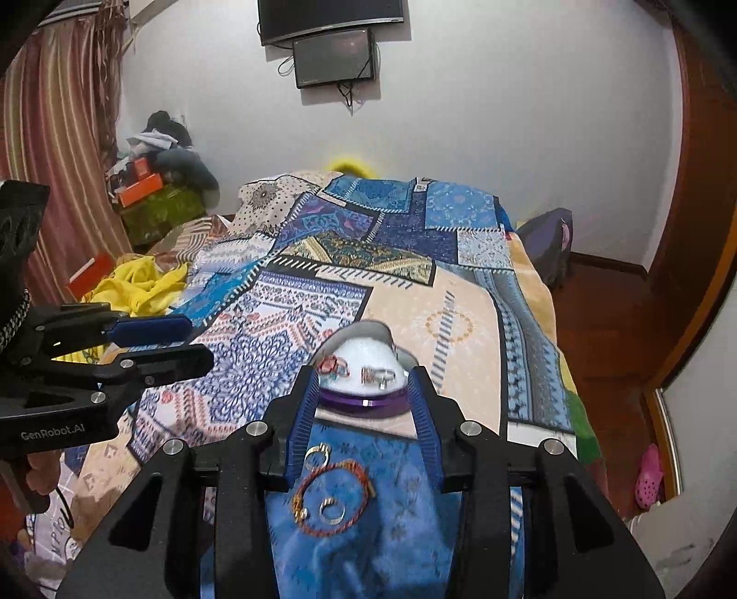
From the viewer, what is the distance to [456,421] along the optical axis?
8.2 centimetres

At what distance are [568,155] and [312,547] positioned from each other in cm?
173.5

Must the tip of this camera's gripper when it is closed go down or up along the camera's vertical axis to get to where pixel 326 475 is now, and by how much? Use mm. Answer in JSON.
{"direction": "down", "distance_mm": 96}

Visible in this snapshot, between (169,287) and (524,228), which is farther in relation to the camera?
(524,228)

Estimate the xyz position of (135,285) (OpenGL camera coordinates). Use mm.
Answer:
(-594, 51, -583)

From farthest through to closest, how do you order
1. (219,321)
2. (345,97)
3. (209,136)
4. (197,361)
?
1. (209,136)
2. (345,97)
3. (219,321)
4. (197,361)

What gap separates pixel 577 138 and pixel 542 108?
0.828ft

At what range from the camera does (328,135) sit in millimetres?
1315

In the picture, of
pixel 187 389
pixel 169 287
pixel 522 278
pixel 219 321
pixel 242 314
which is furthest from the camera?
pixel 169 287

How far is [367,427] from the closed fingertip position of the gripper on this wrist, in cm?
11.6

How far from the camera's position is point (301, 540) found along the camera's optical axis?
0.485 feet

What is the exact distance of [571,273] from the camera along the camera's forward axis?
1.342 meters

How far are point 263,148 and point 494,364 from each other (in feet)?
5.448

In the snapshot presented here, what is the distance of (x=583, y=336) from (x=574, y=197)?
0.783m

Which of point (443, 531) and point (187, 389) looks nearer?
point (443, 531)

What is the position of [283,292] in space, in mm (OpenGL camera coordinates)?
(-106, 18, -387)

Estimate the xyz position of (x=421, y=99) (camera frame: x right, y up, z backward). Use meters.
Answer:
(0.302, 0.997, -1.093)

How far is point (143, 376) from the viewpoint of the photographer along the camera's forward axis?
0.319 ft

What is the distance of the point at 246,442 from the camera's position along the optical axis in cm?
7.0

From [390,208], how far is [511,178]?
36.67 inches

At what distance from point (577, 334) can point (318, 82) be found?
1.708m

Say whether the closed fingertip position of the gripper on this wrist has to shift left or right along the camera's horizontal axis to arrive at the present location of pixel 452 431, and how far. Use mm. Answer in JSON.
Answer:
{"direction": "right", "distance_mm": 28}

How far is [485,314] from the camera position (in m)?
0.326

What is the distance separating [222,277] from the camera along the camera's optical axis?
23.45 inches

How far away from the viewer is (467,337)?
0.293 metres

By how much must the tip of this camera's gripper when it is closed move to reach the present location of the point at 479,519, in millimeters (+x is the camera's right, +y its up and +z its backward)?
(25, -10, 85)

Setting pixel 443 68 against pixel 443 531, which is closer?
pixel 443 531
